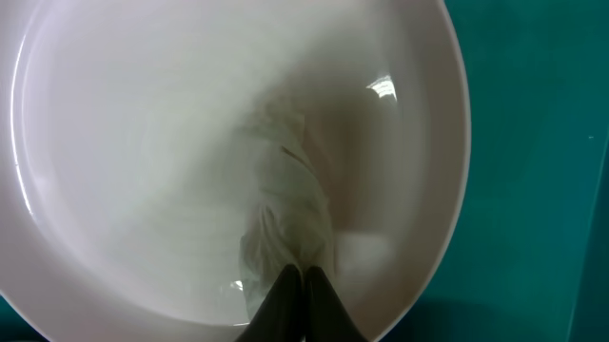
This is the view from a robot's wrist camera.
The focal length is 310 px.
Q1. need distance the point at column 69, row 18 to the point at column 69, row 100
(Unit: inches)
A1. 1.1 in.

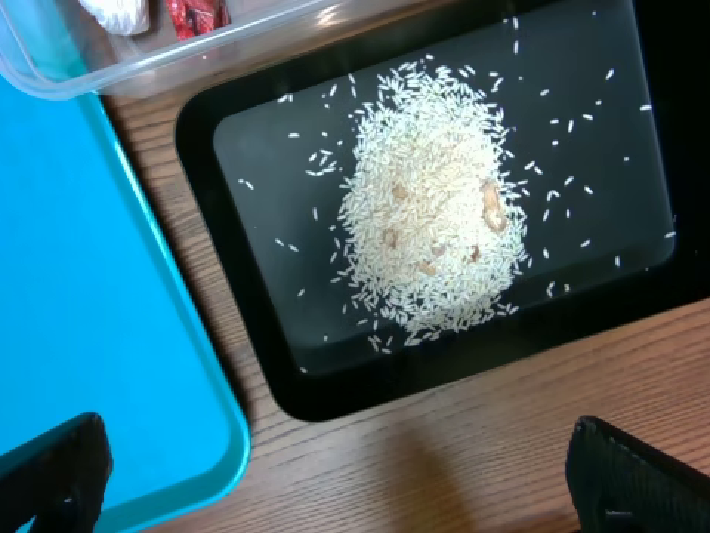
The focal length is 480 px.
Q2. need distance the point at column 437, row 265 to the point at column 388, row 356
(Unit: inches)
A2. 2.5 in.

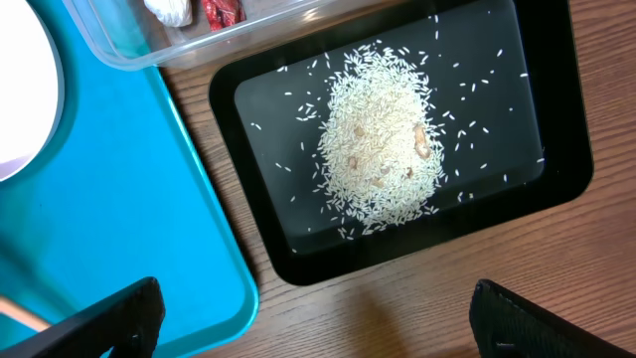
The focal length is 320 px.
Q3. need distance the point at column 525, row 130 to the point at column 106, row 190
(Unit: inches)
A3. 14.9 in.

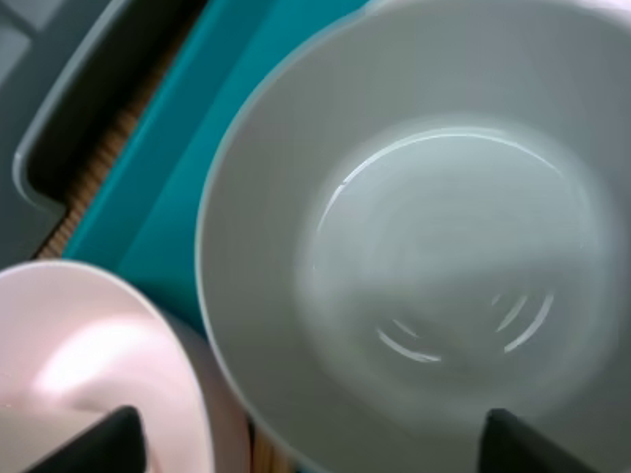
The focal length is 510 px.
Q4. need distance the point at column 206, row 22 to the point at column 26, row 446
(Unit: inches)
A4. 6.0 in.

